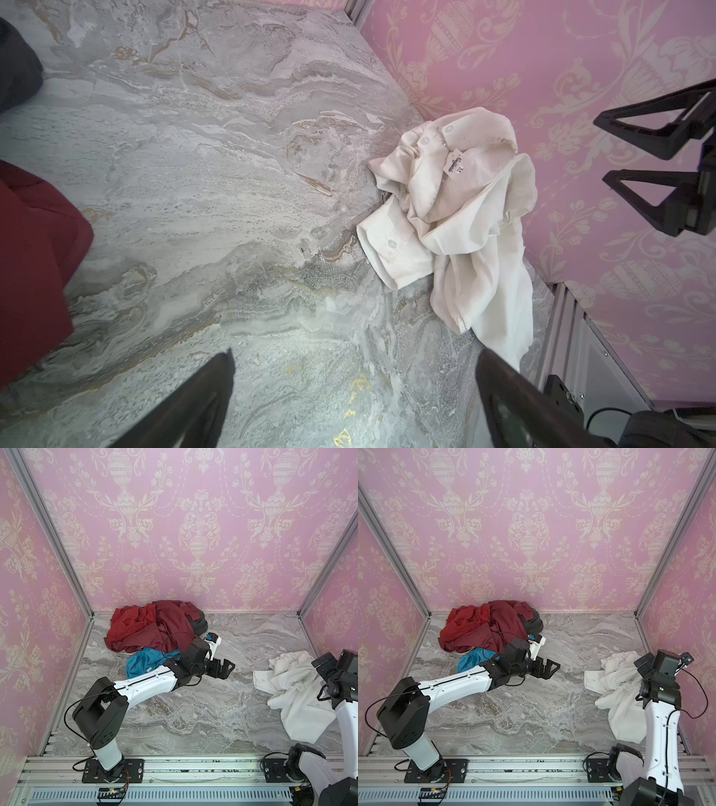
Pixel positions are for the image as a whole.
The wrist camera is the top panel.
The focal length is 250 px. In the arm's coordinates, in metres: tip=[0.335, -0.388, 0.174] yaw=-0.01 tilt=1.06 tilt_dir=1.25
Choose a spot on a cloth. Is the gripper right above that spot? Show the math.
Cloth: pixel (464, 232)
Spot straight below the gripper: (262, 370)
Gap right in the image: about 0.199 m
Gap up in the image: about 0.136 m
Image right, in the arm's axes = (cos(yaw), sin(yaw)) = (cos(-0.01), sin(-0.01)) = (1.000, -0.010)
Image up, in the arm's axes = (-sin(yaw), cos(yaw)) = (0.010, 1.000)
Move = gap right * image right + gap up * image up = 0.199 * (1.000, -0.010) + 0.136 * (0.010, 1.000) = (0.200, 0.134) m
Target = tip + move = (0.335, -0.388) + (0.200, 0.134) = (0.535, -0.254) m
Length of the move = sqrt(0.200^2 + 0.134^2) = 0.241 m
Lined up (within 0.02 m)? 0.241 >= 0.02, so no
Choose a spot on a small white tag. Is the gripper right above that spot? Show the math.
Small white tag: pixel (454, 164)
Spot straight below the gripper: (262, 370)
Gap right in the image: about 0.188 m
Gap up in the image: about 0.221 m
Image right, in the arm's axes = (cos(yaw), sin(yaw)) = (cos(-0.01), sin(-0.01)) = (1.000, -0.010)
Image up, in the arm's axes = (-sin(yaw), cos(yaw)) = (0.010, 1.000)
Move = gap right * image right + gap up * image up = 0.188 * (1.000, -0.010) + 0.221 * (0.010, 1.000) = (0.190, 0.219) m
Target = tip + move = (0.335, -0.388) + (0.190, 0.219) = (0.525, -0.169) m
Length of the move = sqrt(0.190^2 + 0.219^2) = 0.290 m
Lined up (within 0.02 m)? 0.290 >= 0.02, so no
